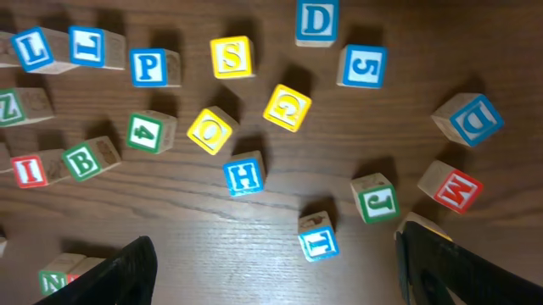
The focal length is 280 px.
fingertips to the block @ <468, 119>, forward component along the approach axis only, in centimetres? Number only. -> 13.1
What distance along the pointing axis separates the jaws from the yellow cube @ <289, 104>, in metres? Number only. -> 0.144
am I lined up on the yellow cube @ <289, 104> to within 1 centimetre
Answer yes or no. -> no
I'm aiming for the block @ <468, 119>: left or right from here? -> right
